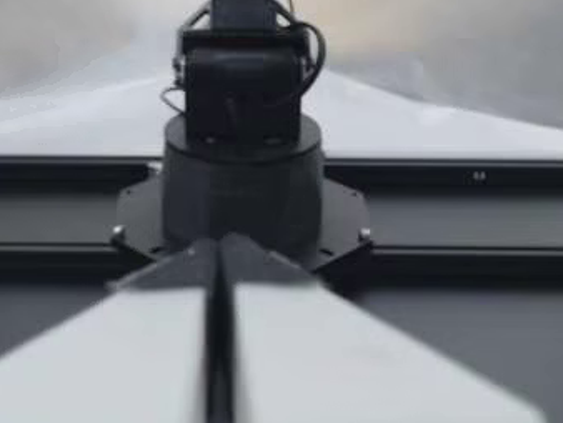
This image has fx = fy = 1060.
How far off is point (548, 62) from whoever took this picture? Roughly is fine.

41in.

Distance of point (140, 179) from camera < 20in? Yes or no?

No.

what depth is point (383, 40) at
Roughly is fine.

41in.

Give me the direct distance from point (282, 72) to point (448, 267). Roughly is fine.

9in.

between point (282, 72) and point (448, 267) which is further from camera

Point (448, 267).

How far away does point (219, 69) sit from the point where this was shot? Roughly is fine.

24in.

